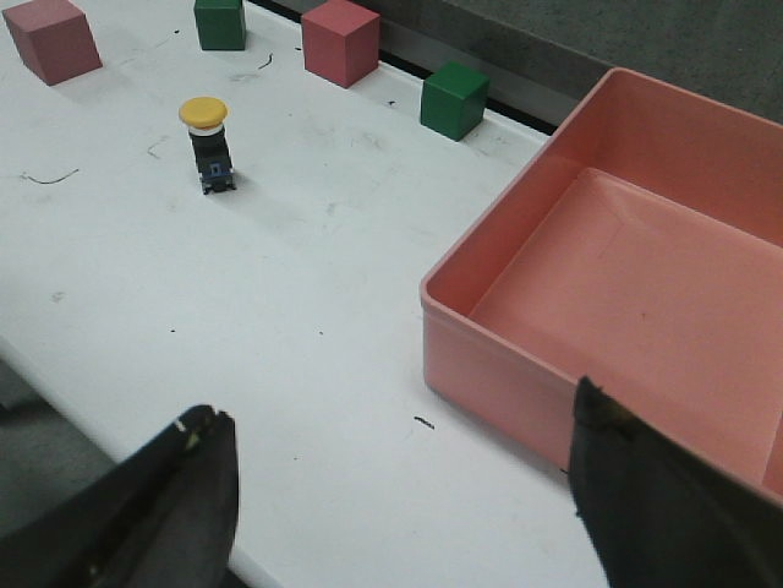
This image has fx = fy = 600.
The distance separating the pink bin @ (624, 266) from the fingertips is 43.8 centimetres.
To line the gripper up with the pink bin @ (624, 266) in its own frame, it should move 19.2 centimetres to the right and 9.6 centimetres down.
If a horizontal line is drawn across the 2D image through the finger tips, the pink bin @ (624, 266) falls above it.
